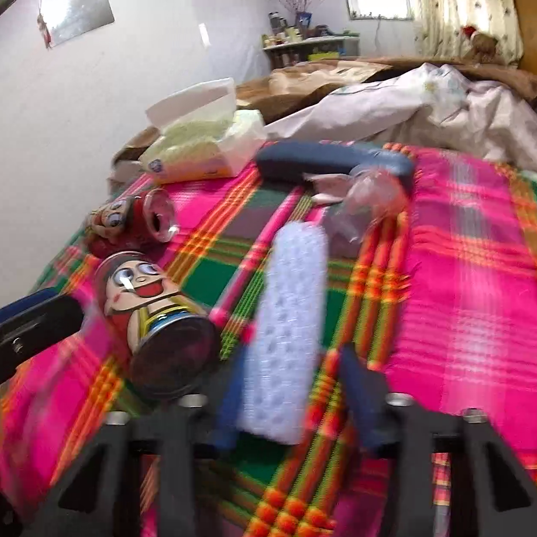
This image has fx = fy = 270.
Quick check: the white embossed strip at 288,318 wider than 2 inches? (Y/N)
N
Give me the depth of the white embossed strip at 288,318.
approx. 0.113 metres
